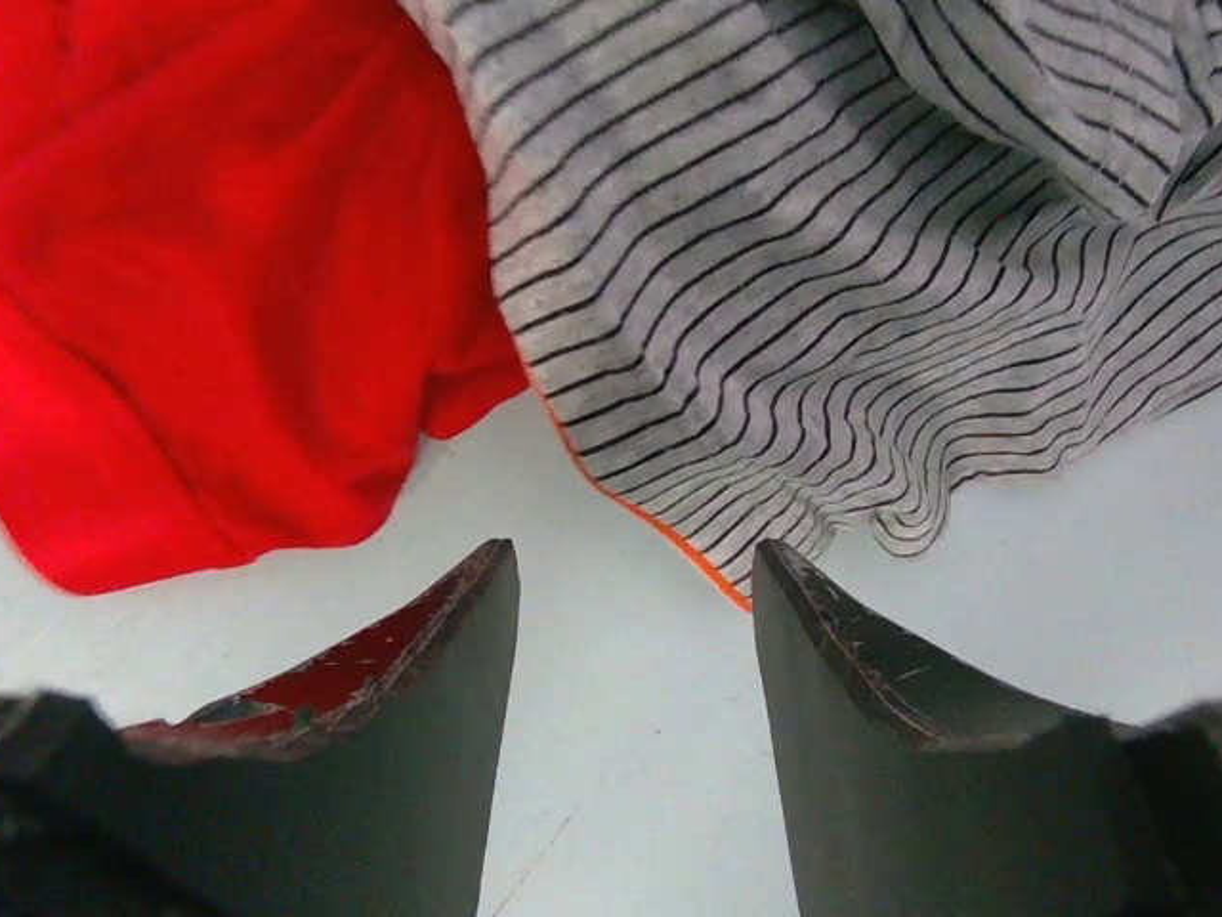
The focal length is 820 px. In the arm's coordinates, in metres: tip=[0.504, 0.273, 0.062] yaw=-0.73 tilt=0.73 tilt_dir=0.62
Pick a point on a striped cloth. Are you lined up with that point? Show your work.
Striped cloth: at (907, 234)
Where the gripper would land, going straight down: (600, 505)
Gap right in the picture ≈ 0.051 m
Gap up in the picture ≈ 0.058 m
Picture right, in the arm's axes = (cos(yaw), sin(yaw)) = (cos(-0.73), sin(-0.73)) = (0.745, -0.667)
Picture up, in the arm's axes = (-sin(yaw), cos(yaw)) = (0.667, 0.745)
Move = gap right * picture right + gap up * picture up = 0.051 * (0.745, -0.667) + 0.058 * (0.667, 0.745) = (0.077, 0.009) m
Goal = tip + move = (0.504, 0.273) + (0.077, 0.009) = (0.581, 0.282) m
Distance to move = sqrt(0.077^2 + 0.009^2) = 0.078 m
Lined up (within 0.02 m)? 0.078 >= 0.02, so no
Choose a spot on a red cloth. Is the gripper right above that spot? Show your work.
Red cloth: at (167, 272)
Where the gripper would land, going straight down: (600, 505)
Gap right in the picture ≈ -0.074 m
Gap up in the picture ≈ 0.050 m
Picture right, in the arm's axes = (cos(yaw), sin(yaw)) = (cos(-0.73), sin(-0.73)) = (0.745, -0.667)
Picture up, in the arm's axes = (-sin(yaw), cos(yaw)) = (0.667, 0.745)
Move = gap right * picture right + gap up * picture up = -0.074 * (0.745, -0.667) + 0.050 * (0.667, 0.745) = (-0.022, 0.087) m
Goal = tip + move = (0.504, 0.273) + (-0.022, 0.087) = (0.482, 0.360) m
Distance to move = sqrt((-0.022)^2 + 0.087^2) = 0.090 m
Lined up (within 0.02 m)? 0.090 >= 0.02, so no
